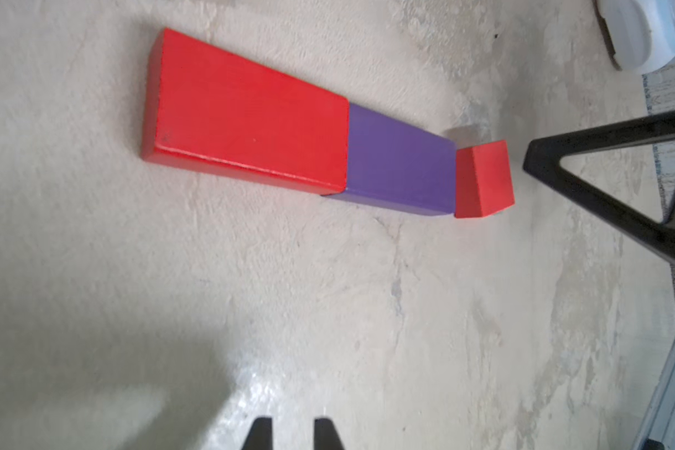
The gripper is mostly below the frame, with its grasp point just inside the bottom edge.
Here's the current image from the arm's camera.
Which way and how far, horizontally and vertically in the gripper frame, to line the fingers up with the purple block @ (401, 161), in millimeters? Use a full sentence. The in-plane displacement from the gripper axis to the purple block @ (401, 161) amounts to 38 mm to the right and 46 mm up.
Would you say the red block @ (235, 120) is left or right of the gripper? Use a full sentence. Relative to the gripper, the red block @ (235, 120) is on the left.
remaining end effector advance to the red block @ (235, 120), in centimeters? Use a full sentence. Along the gripper's pointing direction, the red block @ (235, 120) lies ahead of the fingertips by 3.8 cm.
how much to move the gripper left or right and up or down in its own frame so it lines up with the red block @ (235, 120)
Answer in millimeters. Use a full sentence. Aligning the claw with the red block @ (235, 120) in gripper coordinates takes 17 mm to the left and 67 mm up.
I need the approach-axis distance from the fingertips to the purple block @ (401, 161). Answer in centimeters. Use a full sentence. The remaining forward travel before the fingers are even with the purple block @ (401, 161) is 7.1 cm.
